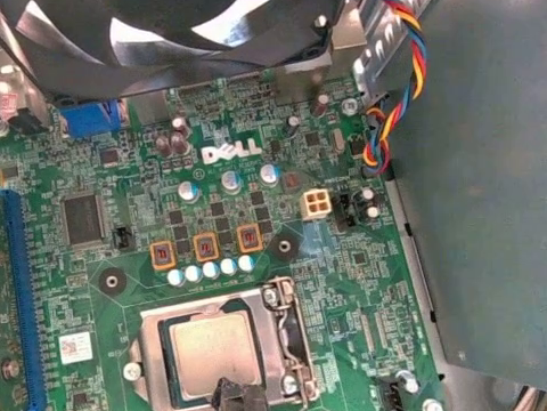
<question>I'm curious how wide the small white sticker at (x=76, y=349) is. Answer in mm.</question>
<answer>13</answer>
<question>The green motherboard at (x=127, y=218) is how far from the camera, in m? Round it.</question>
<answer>0.20</answer>
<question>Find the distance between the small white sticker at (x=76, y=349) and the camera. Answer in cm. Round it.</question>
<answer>19</answer>
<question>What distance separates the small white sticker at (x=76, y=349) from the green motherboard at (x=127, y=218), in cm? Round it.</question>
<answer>6</answer>
